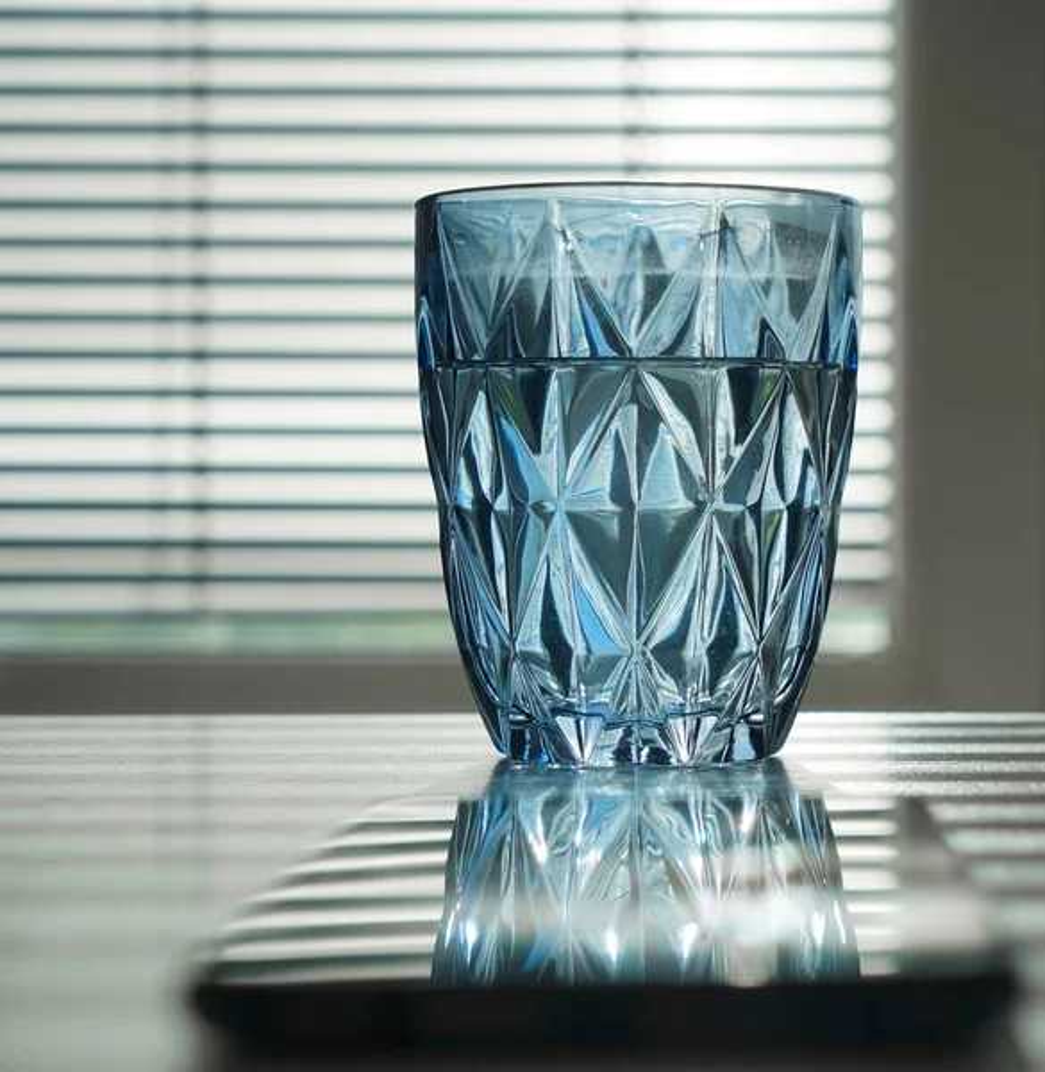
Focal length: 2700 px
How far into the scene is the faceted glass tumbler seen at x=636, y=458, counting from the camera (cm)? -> Its depth is about 50.2 centimeters.
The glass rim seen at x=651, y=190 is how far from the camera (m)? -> Roughly 0.497 meters from the viewpoint.
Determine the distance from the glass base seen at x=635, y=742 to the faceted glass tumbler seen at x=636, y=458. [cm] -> They're about 5.3 centimeters apart.
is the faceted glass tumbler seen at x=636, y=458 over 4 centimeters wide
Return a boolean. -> true
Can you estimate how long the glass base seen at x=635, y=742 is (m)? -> I'd put the glass base seen at x=635, y=742 at 0.054 meters.
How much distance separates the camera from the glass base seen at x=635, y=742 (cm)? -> That's 50.6 centimeters.
